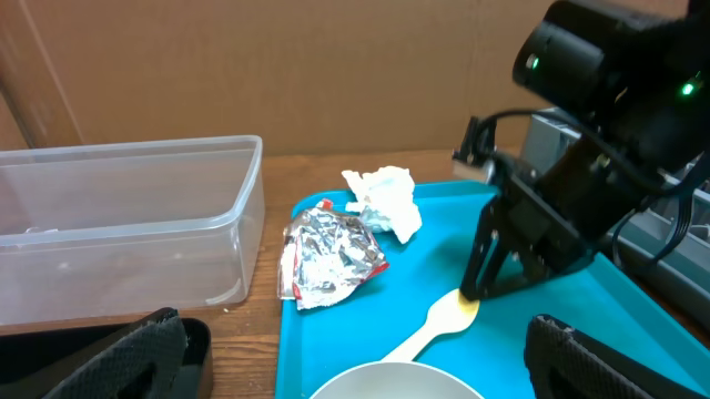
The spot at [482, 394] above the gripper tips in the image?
No
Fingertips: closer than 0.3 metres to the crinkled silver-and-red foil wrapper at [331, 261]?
Yes
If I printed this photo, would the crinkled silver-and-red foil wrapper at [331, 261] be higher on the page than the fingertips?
Yes
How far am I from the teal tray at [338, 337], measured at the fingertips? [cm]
20.9
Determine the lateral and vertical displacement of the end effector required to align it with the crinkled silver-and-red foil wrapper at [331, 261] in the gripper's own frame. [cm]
left 2.2, down 11.6
